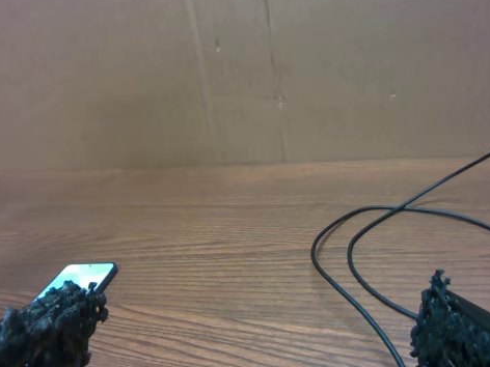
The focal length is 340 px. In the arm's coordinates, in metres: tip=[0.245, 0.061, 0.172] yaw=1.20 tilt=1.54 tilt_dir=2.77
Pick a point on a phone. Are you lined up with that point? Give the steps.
Phone: at (83, 274)
Going straight down, the gripper lands: below the picture
Offset right in the picture ≈ -0.251 m
Offset up in the picture ≈ 0.251 m
Picture right, in the arm's axes = (cos(yaw), sin(yaw)) = (cos(1.20), sin(1.20)) = (0.362, 0.932)
Picture up, in the arm's axes = (-sin(yaw), cos(yaw)) = (-0.932, 0.362)
Move = offset right × picture right + offset up × picture up = -0.251 × (0.362, 0.932) + 0.251 × (-0.932, 0.362) = (-0.325, -0.143) m
New position = tip + move = (0.245, 0.061) + (-0.325, -0.143) = (-0.080, -0.082) m
Length of the move = √((-0.325)² + (-0.143)²) = 0.355 m
Lined up (within 0.02 m)? 0.355 ≥ 0.02, so no
